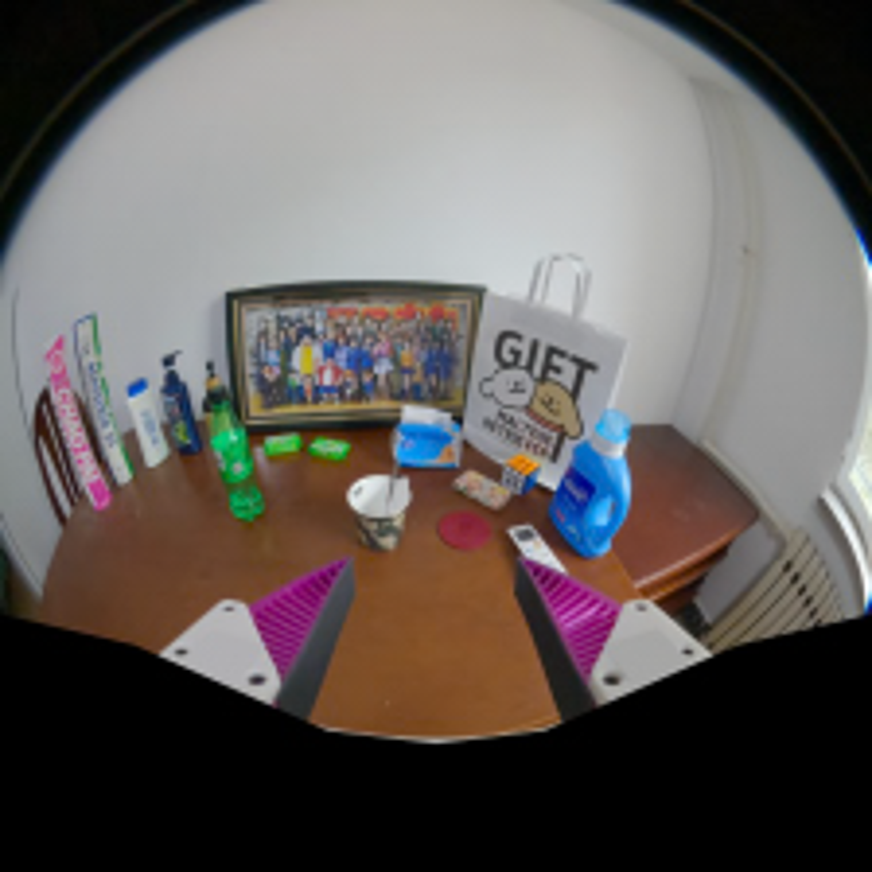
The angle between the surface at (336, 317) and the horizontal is 76 degrees.
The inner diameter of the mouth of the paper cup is 3.4 inches.
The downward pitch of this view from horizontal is 32 degrees.
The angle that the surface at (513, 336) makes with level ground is 88 degrees.
